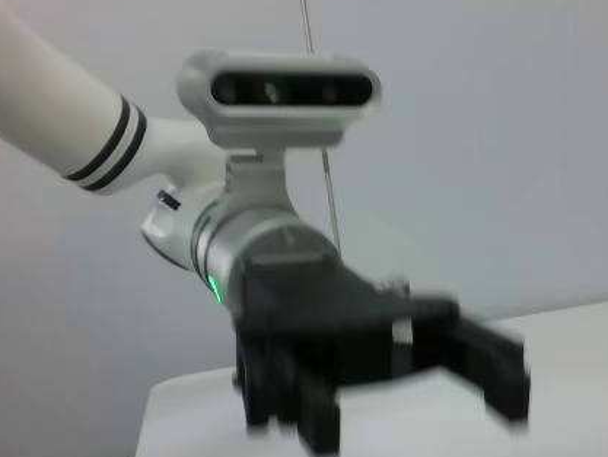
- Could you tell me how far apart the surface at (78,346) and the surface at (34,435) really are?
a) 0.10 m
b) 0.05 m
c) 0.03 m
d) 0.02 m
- a) 0.10 m
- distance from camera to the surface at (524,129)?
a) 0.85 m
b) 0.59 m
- a) 0.85 m
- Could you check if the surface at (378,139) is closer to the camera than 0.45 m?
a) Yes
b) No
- b) No
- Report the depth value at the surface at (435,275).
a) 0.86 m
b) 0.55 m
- a) 0.86 m
